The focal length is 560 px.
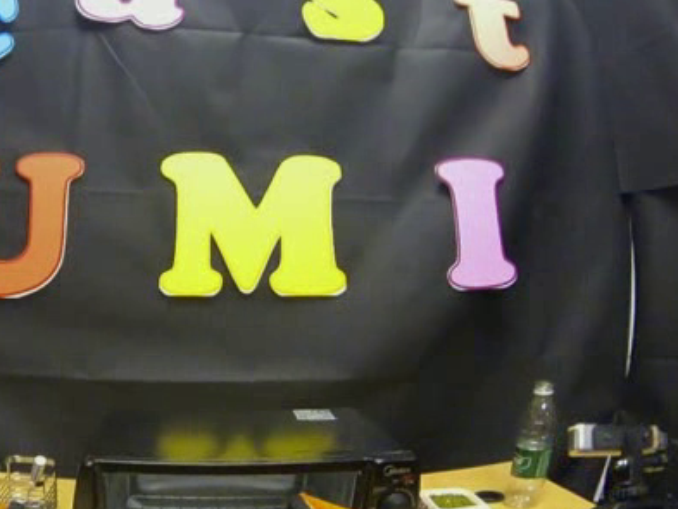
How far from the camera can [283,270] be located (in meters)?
0.920

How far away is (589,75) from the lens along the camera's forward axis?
119.2 centimetres

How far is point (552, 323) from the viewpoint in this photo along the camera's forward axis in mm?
1085

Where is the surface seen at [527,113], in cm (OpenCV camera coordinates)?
(42.1, -33.3, 110.5)

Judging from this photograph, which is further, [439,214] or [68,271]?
[439,214]

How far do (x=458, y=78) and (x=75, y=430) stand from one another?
3.400 feet

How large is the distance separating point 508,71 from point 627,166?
0.368 m

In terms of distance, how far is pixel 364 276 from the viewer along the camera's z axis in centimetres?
96.3

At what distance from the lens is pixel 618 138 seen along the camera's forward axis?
3.864ft

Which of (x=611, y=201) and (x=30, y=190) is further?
(x=611, y=201)

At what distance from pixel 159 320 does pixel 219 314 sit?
0.099 metres

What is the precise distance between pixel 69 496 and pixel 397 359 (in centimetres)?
59.4

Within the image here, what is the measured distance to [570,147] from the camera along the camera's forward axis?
1.147 meters

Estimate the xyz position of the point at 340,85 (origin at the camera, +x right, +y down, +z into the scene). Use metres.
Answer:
(0.019, -0.357, 1.001)

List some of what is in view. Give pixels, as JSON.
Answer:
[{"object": "small glass holder", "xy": [26, 489]}, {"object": "black electric oven", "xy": [240, 483]}]

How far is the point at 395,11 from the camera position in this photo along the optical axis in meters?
1.067

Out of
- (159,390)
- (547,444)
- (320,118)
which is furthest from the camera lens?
(320,118)

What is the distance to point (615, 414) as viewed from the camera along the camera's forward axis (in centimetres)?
103.6
